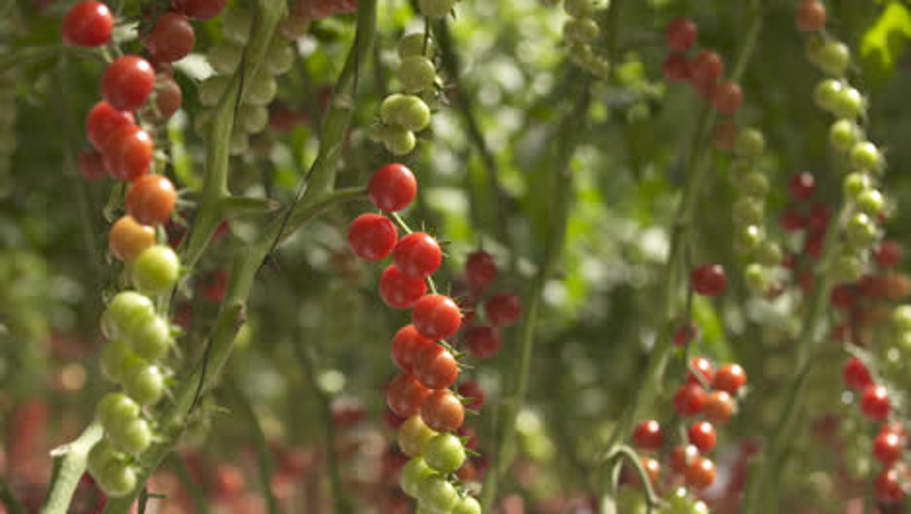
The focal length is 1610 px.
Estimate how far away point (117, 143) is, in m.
0.759
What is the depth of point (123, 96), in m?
0.758
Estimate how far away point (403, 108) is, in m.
0.828
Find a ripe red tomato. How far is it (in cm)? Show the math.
Position in the image: (127, 82)
Edge pixels: (111, 106), (145, 59)
Size in pixels = sqrt((145 - 111)^2 + (106 - 59)^2) = 58 px
True size ≈ 2.7 cm
Depth = focal length * true size / size in pixels = 1610 * 2.7 / 58 = 74.9 cm
